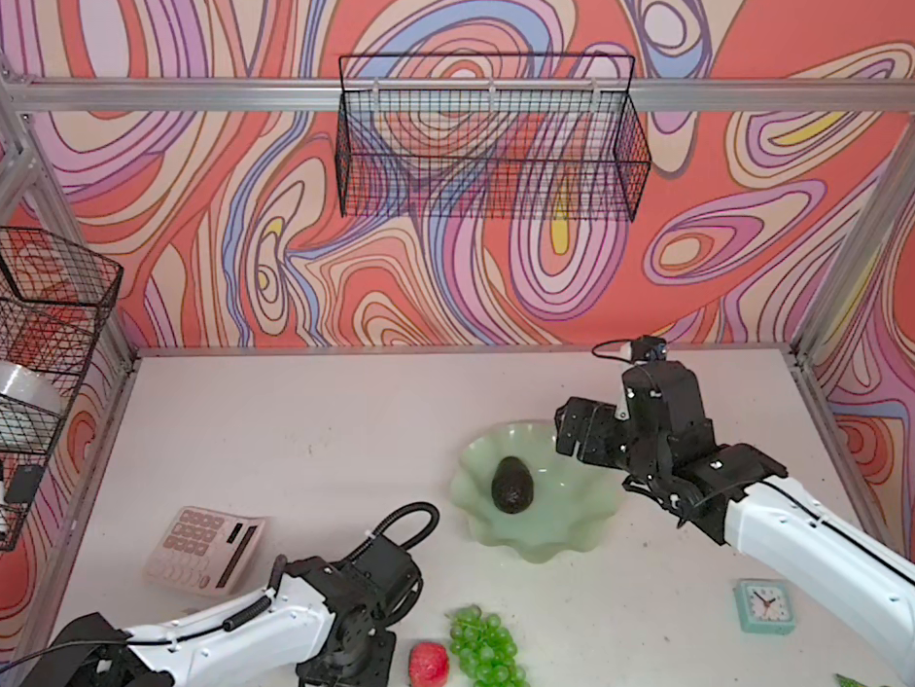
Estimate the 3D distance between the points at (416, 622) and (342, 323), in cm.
54.9
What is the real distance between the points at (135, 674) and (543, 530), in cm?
63.4
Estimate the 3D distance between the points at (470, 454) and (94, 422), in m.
0.633
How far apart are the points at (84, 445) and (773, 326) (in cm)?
119.3
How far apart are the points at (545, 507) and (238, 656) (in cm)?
59.6
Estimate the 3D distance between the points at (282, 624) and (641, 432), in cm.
36.7
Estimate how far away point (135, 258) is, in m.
1.126
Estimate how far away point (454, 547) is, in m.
0.969
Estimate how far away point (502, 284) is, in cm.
118.4
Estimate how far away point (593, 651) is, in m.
0.909
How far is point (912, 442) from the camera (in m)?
1.009
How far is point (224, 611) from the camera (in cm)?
53.8
